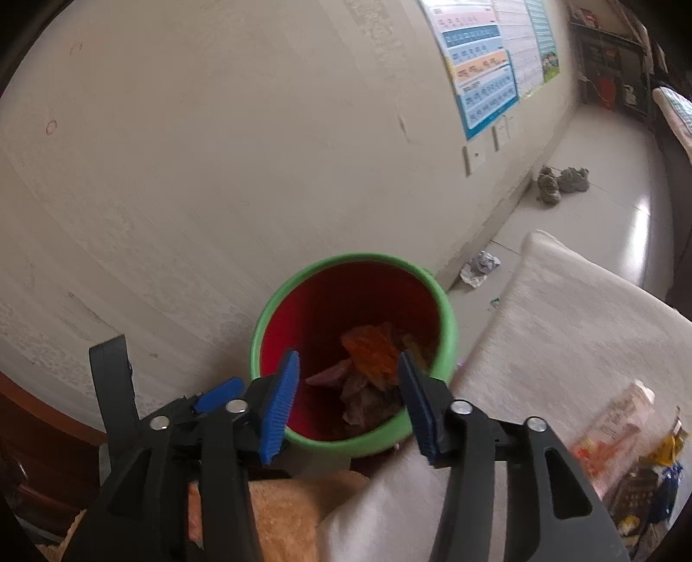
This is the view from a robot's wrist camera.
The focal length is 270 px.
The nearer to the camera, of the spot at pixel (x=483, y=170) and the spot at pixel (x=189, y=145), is the spot at pixel (x=189, y=145).
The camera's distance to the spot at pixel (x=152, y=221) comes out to 273 millimeters.
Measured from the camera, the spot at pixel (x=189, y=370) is 414 millimeters away.
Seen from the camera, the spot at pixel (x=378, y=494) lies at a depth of 191 millimeters.
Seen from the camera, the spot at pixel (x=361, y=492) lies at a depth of 200 millimeters.
